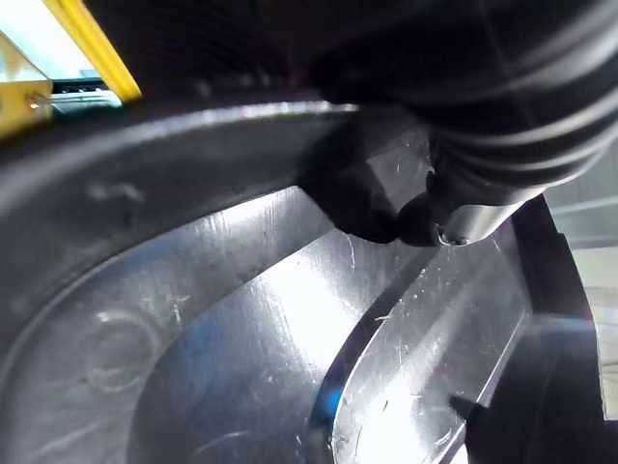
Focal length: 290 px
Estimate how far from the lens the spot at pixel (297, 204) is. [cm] 8.3 centimetres from the camera.
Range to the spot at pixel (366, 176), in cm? 9.5 centimetres or so.
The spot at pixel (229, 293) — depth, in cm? The spot at pixel (229, 293) sits about 7.9 centimetres away.
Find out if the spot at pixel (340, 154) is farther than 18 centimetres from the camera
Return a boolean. False
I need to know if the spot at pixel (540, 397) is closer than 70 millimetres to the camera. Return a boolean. False
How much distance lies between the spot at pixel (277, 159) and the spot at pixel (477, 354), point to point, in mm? About 147 millimetres, straight-line.
